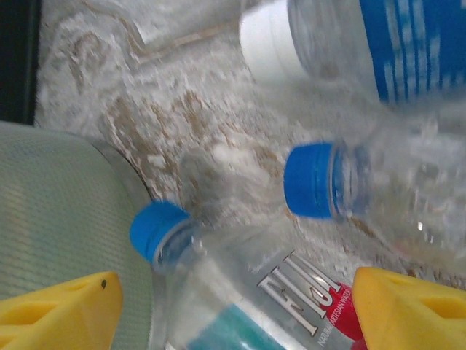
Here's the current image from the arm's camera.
Claim one: the cap at 266,39 sits left of the bottle at 398,181. Claim two: the cap at 266,39 sits right of the bottle at 398,181. Which claim is false, the second claim or the first claim?
the second claim
If a divider were set up midway between the bottle at 398,181 and the cap at 266,39, which compartment would the cap at 266,39 end up in, from the camera's view: right or left?
left
